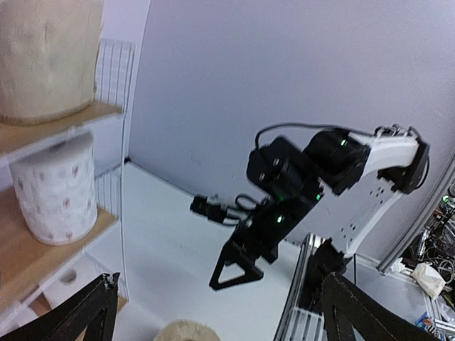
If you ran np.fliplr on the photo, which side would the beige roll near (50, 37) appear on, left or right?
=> right
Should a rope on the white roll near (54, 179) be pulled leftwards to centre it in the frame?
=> no
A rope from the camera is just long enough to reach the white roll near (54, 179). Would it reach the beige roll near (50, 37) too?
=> yes
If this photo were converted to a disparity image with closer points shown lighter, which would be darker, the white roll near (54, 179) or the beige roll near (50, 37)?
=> the white roll
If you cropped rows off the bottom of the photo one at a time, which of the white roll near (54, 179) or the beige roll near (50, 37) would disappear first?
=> the white roll
